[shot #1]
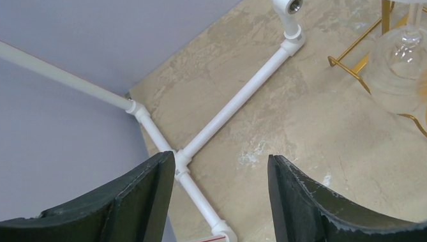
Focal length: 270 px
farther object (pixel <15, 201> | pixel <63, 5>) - Pixel <63, 5>.
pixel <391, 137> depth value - 424 millimeters.
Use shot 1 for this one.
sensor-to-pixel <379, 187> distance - 415 millimeters.
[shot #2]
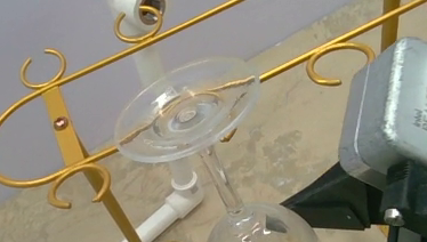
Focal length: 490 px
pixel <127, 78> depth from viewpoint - 738 millimeters.
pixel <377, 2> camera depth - 867 millimeters.
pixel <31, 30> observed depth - 625 millimeters.
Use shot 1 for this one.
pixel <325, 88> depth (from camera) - 497 millimeters.
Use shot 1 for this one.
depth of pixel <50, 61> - 611 millimeters.
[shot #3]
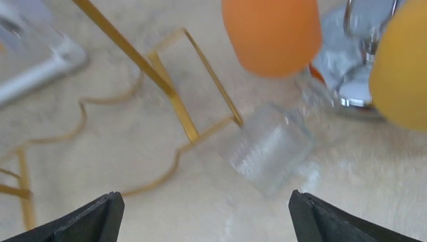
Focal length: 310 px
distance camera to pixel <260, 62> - 268 millimeters.
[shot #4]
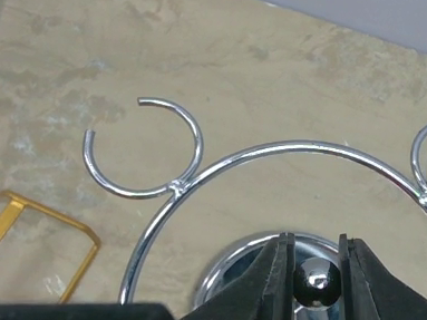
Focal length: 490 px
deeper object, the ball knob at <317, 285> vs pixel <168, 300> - Pixel <168, 300>.
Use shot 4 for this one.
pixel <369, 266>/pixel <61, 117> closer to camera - Pixel <369, 266>.
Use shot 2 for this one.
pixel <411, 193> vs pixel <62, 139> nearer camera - Pixel <411, 193>.
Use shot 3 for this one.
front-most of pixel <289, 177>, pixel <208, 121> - Pixel <289, 177>.
